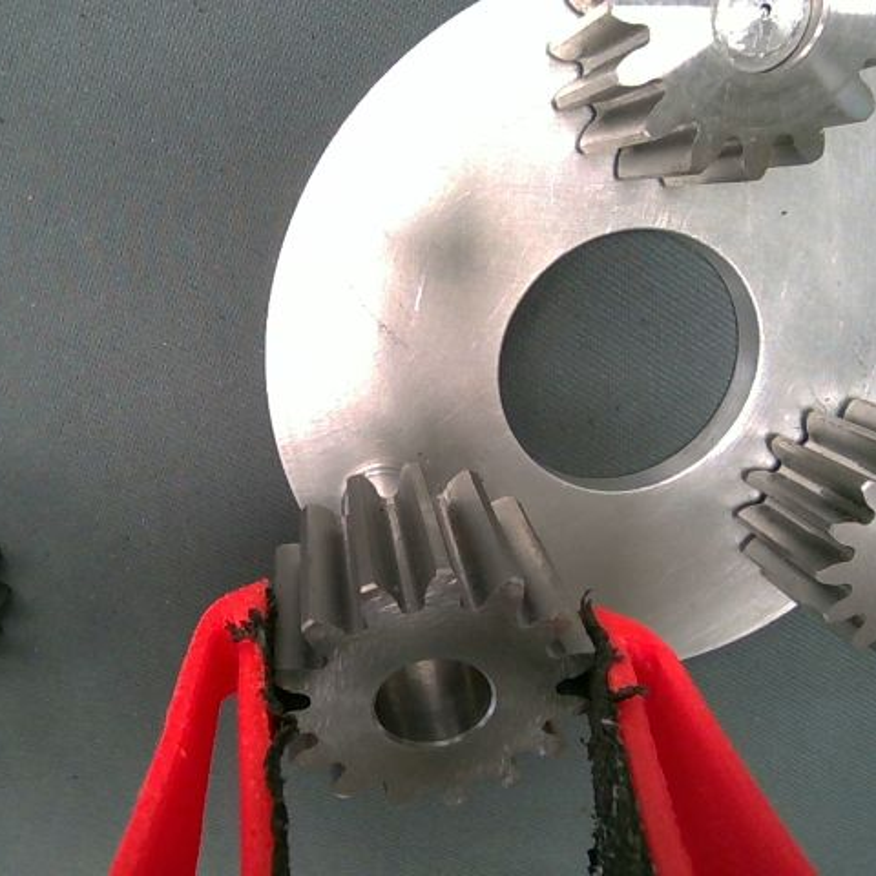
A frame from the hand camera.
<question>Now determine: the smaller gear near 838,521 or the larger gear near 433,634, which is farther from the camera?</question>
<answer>smaller gear</answer>
